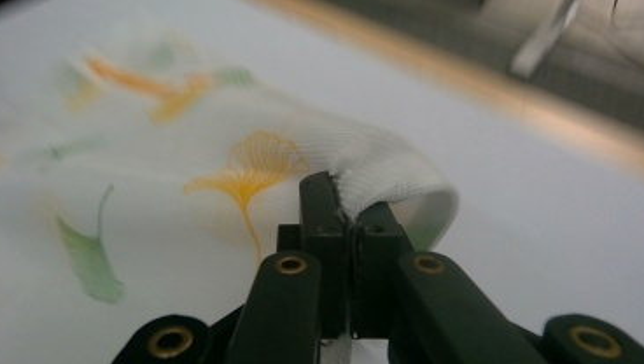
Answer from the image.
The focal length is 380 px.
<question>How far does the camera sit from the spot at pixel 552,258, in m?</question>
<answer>0.275 metres</answer>
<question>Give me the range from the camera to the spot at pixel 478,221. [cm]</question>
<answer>28.9 centimetres</answer>
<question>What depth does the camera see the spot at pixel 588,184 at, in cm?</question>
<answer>31.3 centimetres</answer>
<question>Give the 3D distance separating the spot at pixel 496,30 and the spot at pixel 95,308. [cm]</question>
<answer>168.1 centimetres</answer>
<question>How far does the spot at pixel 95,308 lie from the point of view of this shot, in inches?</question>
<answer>9.0 inches</answer>
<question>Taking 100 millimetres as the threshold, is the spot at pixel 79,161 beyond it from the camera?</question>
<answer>Yes</answer>
